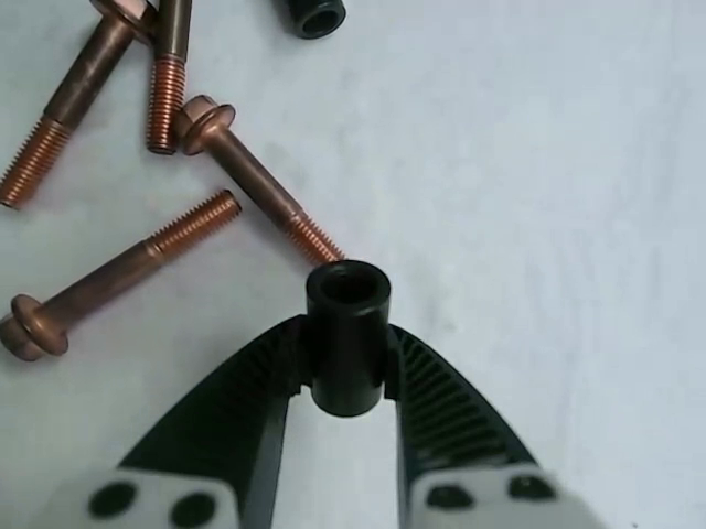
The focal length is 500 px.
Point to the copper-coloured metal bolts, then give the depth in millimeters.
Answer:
(265, 187), 154 millimeters

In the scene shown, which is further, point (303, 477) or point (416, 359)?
point (303, 477)

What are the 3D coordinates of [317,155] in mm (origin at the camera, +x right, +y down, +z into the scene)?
(-15, -36, 165)

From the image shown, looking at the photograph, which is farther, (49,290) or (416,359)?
(49,290)

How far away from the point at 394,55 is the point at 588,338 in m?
0.116

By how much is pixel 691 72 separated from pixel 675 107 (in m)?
0.015

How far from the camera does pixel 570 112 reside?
0.569 ft

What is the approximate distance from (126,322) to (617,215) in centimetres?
16.5

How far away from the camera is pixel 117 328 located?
0.154 metres

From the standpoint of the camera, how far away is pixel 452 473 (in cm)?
8.0

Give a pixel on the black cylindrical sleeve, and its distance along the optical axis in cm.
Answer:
[349, 342], 11.5 cm

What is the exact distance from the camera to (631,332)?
0.550ft

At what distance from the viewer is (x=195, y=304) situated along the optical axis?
157 mm

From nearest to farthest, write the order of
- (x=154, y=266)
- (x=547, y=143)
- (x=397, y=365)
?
(x=397, y=365)
(x=154, y=266)
(x=547, y=143)

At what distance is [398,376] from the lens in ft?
0.371

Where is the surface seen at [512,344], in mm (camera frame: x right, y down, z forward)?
(49, 26, 164)

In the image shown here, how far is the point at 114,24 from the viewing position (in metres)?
0.151

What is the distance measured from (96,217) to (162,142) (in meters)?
0.032

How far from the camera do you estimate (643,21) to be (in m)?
0.179
